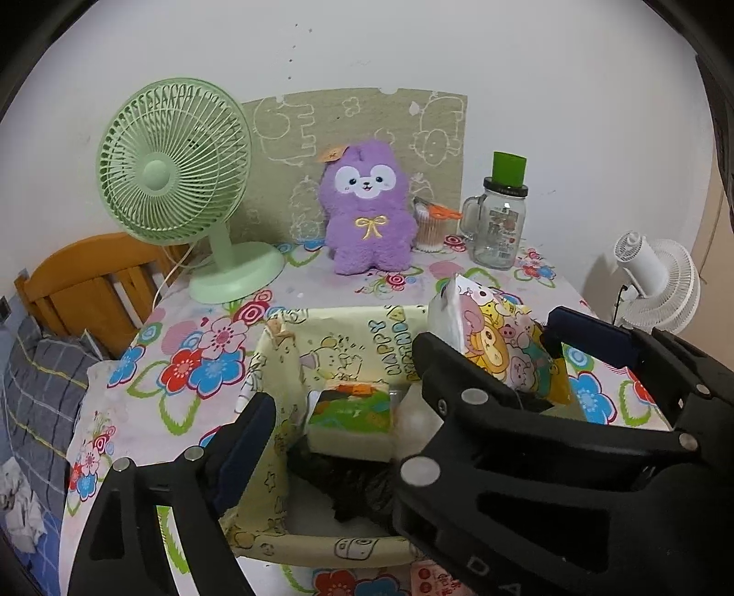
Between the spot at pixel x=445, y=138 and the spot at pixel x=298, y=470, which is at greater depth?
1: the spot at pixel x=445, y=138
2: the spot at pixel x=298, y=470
1: the spot at pixel x=445, y=138
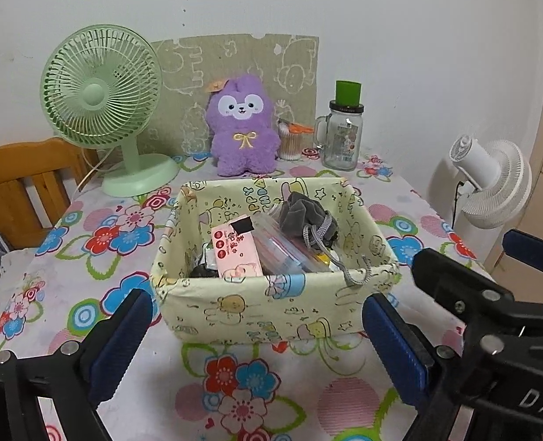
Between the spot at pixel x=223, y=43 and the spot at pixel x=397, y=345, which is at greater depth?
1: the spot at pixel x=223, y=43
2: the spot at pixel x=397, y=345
1: the spot at pixel x=223, y=43
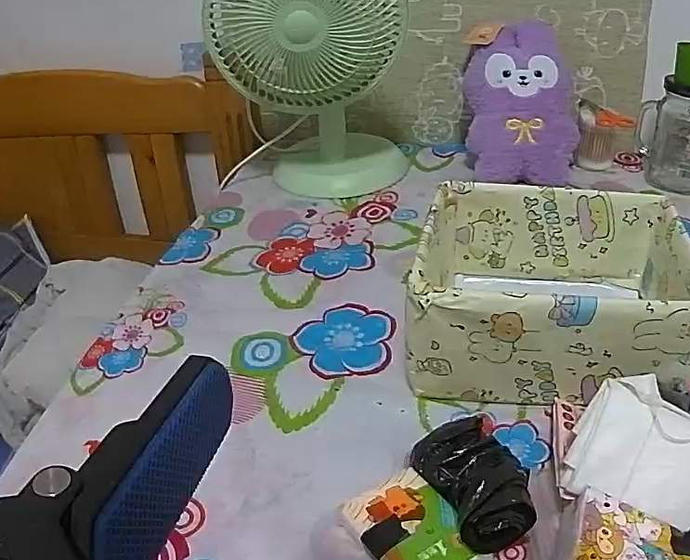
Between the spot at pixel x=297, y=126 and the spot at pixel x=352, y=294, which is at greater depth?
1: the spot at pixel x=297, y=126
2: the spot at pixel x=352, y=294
1: the spot at pixel x=297, y=126
